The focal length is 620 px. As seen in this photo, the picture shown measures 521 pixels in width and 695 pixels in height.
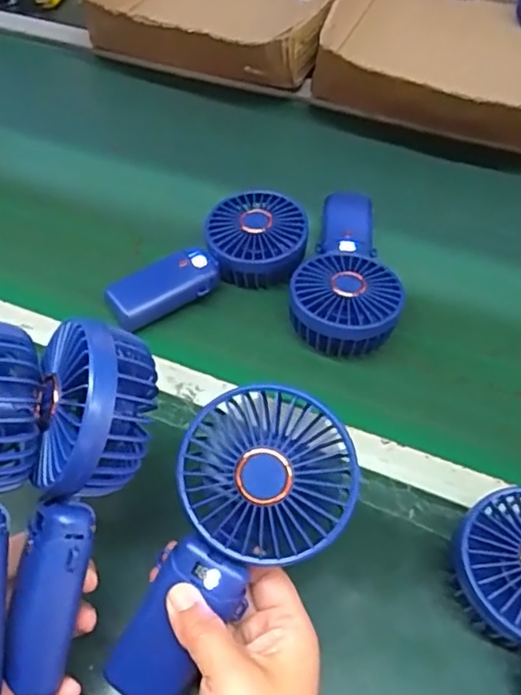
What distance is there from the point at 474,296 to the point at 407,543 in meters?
0.244

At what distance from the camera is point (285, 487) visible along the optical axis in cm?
29.4

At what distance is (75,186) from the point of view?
61.6 cm

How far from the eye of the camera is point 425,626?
0.366 meters

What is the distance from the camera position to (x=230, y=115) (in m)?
0.753

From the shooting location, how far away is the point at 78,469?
0.904ft

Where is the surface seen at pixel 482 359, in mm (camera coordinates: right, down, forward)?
(175, 11, 506)

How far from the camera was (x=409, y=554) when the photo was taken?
1.276 feet

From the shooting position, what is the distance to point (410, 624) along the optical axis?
1.201 feet

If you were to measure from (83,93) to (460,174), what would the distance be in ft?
1.546

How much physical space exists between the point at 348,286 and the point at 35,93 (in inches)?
21.28

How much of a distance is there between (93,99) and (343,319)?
0.508 m

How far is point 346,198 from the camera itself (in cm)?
58.2

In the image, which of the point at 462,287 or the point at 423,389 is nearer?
the point at 423,389

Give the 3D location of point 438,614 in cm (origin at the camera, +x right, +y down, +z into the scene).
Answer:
(10.6, 16.0, 37.0)

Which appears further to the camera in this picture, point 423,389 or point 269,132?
point 269,132

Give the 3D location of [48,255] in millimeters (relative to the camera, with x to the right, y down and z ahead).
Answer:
(-202, -86, 577)

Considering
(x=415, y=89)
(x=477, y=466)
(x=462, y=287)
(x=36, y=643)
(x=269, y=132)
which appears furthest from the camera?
(x=269, y=132)

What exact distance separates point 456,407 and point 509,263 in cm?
16.8

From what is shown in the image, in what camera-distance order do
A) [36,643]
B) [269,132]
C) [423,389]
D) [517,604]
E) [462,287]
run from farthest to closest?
[269,132]
[462,287]
[423,389]
[517,604]
[36,643]

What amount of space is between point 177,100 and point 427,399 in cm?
50.0

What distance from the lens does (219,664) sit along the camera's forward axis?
27.0 cm

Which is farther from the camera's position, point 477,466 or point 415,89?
point 415,89
